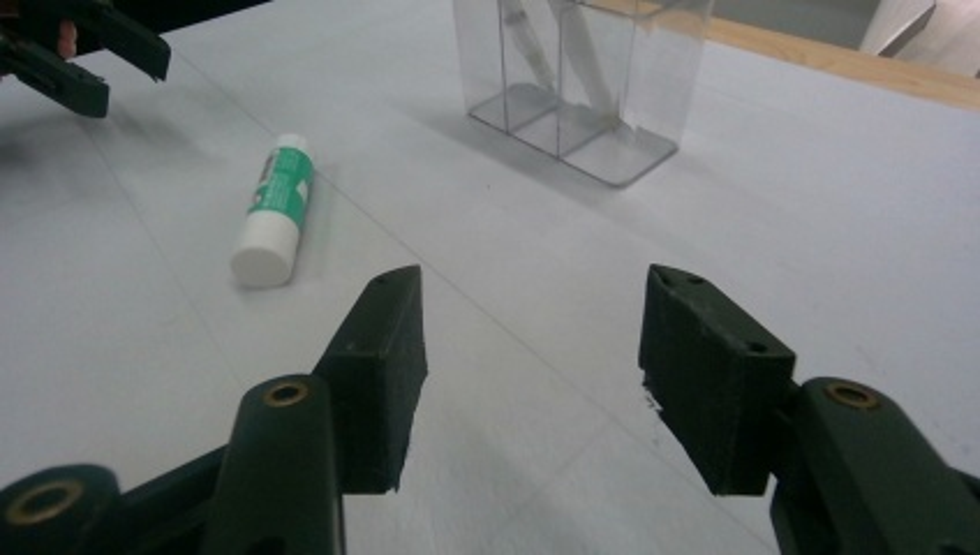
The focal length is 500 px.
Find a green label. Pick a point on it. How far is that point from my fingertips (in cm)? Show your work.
Where the fingertips would meet: pixel (528, 306), depth ≈ 11.2 cm
Green label: pixel (280, 204), depth ≈ 23.5 cm
Ahead = object depth - fingertip depth = 23.5 - 11.2 = 12.3 cm
Right of the fingertips ≈ -10.6 cm
Down from the fingertips ≈ -4.0 cm
Distance = √(ahead² + right² + down²) = √(12.3² + (-10.6)² + (-4.0)²) = 16.7 cm
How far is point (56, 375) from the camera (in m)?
0.20
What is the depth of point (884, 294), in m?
0.20
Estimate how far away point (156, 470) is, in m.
0.17
